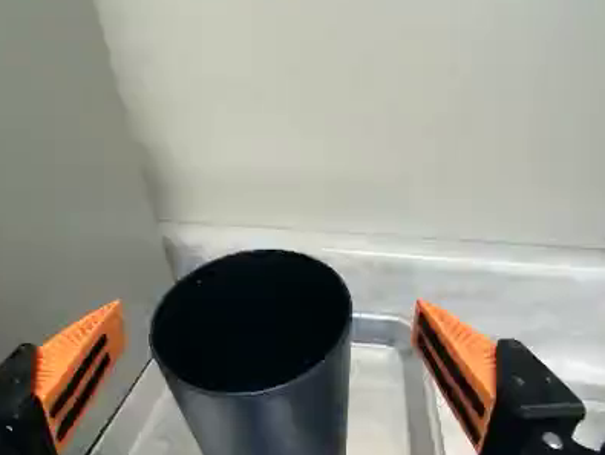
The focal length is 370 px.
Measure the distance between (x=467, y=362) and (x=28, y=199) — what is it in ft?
0.740

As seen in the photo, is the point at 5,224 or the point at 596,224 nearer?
the point at 5,224

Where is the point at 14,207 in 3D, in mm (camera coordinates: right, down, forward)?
(-154, -11, 182)

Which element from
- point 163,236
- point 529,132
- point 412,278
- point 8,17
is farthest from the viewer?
point 163,236

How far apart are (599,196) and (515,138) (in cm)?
7.9

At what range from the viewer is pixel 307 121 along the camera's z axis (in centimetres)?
31.1

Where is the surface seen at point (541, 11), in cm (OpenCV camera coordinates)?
(15.1, -13.8, 24.7)

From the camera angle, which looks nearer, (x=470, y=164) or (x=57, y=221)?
(x=57, y=221)

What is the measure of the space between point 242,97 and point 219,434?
10.13 inches

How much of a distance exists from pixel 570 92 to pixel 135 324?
36.2 centimetres

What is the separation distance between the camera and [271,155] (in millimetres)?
332

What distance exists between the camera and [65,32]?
20.6 centimetres

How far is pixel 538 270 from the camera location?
0.309 m

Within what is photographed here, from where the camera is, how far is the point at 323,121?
12.14 inches

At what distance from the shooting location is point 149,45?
0.304 metres

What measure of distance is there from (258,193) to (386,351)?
18.7 centimetres

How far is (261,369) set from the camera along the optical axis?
223 millimetres

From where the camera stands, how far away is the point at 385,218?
0.340 meters

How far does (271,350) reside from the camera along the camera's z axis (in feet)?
0.713

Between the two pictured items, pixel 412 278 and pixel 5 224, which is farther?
pixel 412 278

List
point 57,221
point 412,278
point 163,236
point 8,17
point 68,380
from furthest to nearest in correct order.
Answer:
point 163,236 → point 412,278 → point 57,221 → point 8,17 → point 68,380

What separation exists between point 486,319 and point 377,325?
0.090m

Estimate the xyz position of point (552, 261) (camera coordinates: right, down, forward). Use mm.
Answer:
(197, 27, 312)
